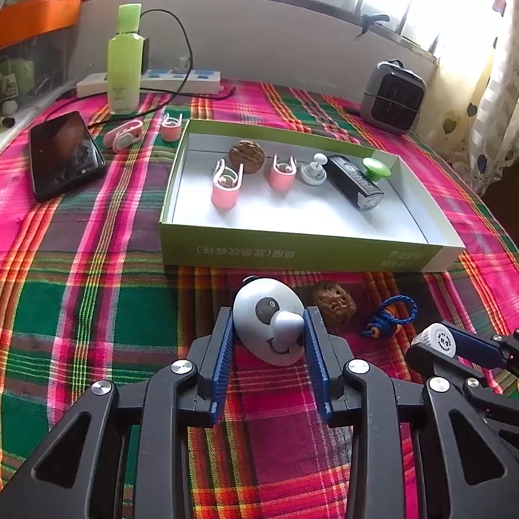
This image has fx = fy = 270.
Suppose two copies of the black phone slid sideways at the same speed in opposite directions. Which way, right or left, is the one that exits the photo last going?
A) left B) right
B
If a robot asked for the rightmost of the white panda toy and the green bottle at (125, 49) picked the white panda toy, did it make a mistake?
A) no B) yes
A
Trimming the image from the bottom edge upward, which of the green bottle at (125, 49) or the black phone stays visible longer?
A) the green bottle B) the black phone
A
Which side of the green bottle at (125, 49) is the white panda toy not on, left or right?
A) left B) right
A
Towing the black phone and the white panda toy away from the lens together, is the black phone the trailing one?
A) yes B) no
B
For someone behind the camera facing the same way, is the black phone on their left-hand side?
A) no B) yes
B
